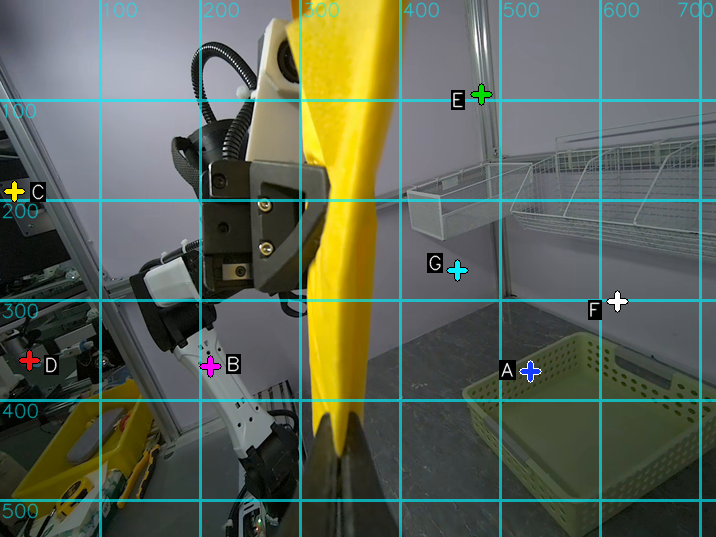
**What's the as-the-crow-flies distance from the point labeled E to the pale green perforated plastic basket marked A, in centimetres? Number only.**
65.8

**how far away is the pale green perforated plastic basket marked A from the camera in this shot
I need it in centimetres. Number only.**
61.4

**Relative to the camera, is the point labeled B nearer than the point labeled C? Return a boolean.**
true

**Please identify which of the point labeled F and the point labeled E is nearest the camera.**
point labeled F

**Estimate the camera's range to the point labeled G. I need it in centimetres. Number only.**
92.3

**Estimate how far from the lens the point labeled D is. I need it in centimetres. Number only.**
62.2

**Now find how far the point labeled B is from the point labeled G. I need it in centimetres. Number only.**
71.2

